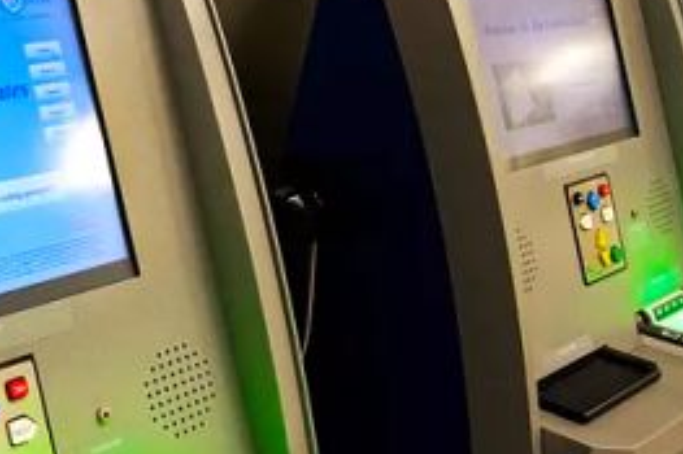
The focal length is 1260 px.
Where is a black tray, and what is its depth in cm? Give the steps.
Position in the image: (596, 385)
Opposite edges: (541, 400), (658, 367)
Size in the image = √((658 − 541)² + (400 − 367)²) = 122 px
True size ≈ 14.7 cm
Depth = focal length × true size / size in the image = 1260 × 14.7 / 122 = 151.8 cm
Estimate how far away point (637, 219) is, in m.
1.696
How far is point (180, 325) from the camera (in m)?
1.227
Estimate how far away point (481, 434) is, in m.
1.477
